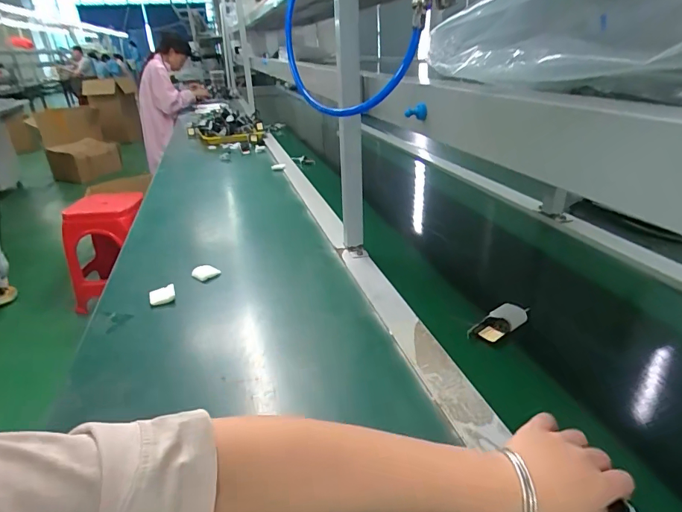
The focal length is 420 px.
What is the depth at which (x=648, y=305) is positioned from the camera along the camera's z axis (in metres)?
0.823

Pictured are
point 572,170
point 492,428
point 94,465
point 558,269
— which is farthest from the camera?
point 558,269

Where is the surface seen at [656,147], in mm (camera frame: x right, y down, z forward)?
(398, -137, 530)

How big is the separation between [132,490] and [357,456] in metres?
0.141

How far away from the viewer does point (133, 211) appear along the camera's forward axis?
172.0 centimetres

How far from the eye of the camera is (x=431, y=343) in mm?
526

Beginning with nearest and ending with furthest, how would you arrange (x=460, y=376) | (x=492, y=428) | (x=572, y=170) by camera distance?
(x=492, y=428) → (x=460, y=376) → (x=572, y=170)

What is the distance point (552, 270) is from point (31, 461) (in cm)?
99.8

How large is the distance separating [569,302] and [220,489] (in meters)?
0.938

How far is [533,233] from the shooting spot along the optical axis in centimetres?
91.5

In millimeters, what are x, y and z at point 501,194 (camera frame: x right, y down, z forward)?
(357, -137, 933)

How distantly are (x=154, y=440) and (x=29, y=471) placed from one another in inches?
2.34

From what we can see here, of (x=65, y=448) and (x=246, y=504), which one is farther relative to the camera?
(x=246, y=504)

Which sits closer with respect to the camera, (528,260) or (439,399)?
(439,399)

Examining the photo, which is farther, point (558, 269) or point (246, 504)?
point (558, 269)

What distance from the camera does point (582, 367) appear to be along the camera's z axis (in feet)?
3.331

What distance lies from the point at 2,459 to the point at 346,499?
0.648ft

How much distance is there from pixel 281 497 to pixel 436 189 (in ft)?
2.844

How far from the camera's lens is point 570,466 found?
314 millimetres

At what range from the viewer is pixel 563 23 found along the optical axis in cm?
36.0

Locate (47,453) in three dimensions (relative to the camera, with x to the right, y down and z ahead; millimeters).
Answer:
(-149, 101, 215)

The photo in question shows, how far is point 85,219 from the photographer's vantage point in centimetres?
178.5

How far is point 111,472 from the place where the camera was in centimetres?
22.0
